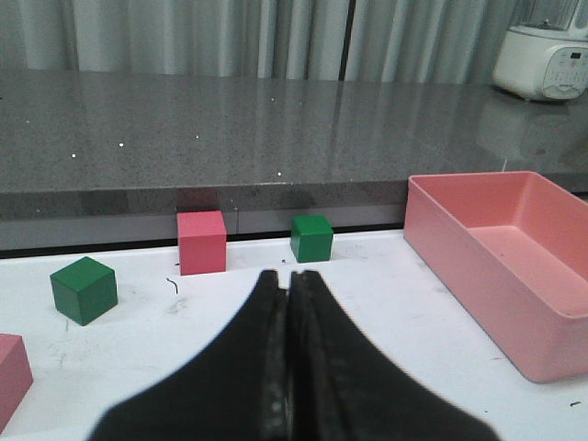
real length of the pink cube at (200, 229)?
8.3 centimetres

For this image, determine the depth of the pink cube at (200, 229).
58.4 centimetres

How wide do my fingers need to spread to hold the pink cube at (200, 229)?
5.8 centimetres

